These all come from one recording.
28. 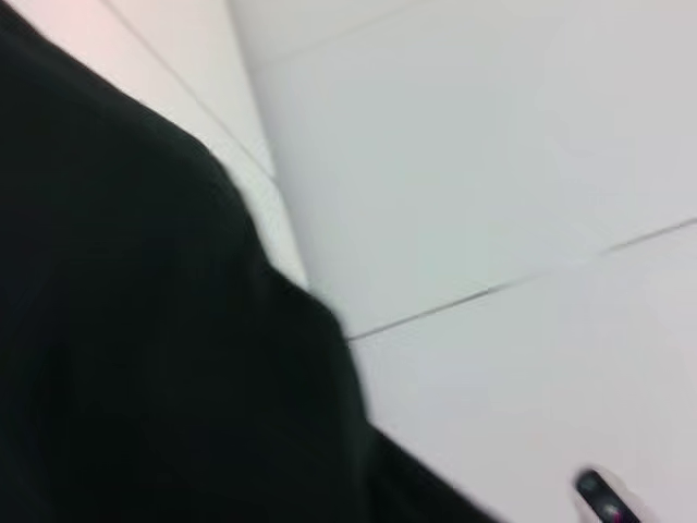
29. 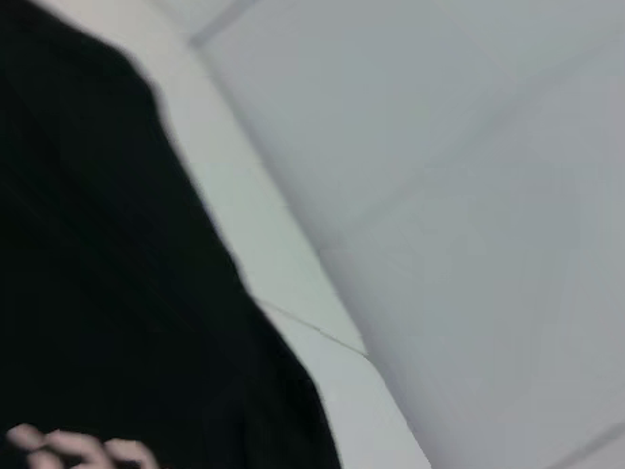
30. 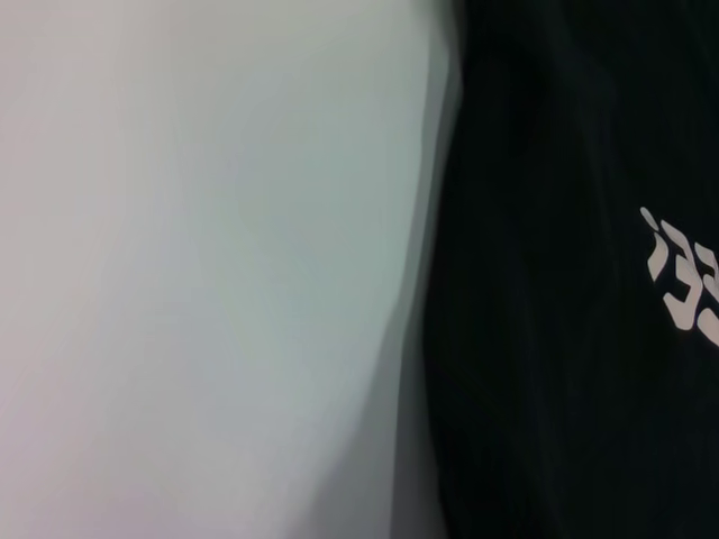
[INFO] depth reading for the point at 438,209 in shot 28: 71.8cm
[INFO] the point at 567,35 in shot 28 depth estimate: 71.3cm
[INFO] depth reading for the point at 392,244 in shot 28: 72.3cm
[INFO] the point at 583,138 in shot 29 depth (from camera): 93.1cm
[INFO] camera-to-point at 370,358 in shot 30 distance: 18.9cm
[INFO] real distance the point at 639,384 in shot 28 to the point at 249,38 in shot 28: 57.0cm
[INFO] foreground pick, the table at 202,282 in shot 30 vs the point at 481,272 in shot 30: The table at 202,282 in shot 30
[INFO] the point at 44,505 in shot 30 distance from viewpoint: 12.6cm
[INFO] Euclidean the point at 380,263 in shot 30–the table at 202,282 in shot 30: 6.0cm
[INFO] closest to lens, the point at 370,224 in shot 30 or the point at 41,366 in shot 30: The point at 41,366 in shot 30
